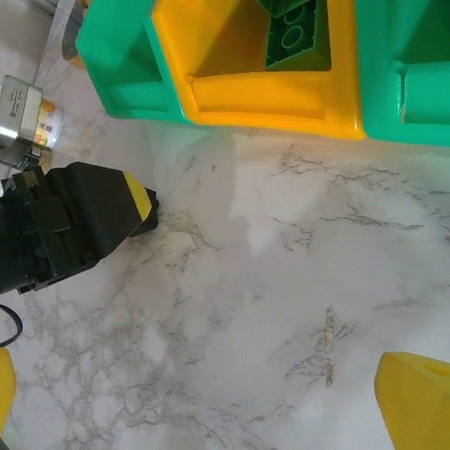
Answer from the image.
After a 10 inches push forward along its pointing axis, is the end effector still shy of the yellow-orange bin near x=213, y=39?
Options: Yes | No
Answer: No
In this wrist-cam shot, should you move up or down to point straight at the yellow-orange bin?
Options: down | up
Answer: up
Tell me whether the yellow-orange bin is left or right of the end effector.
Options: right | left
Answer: right
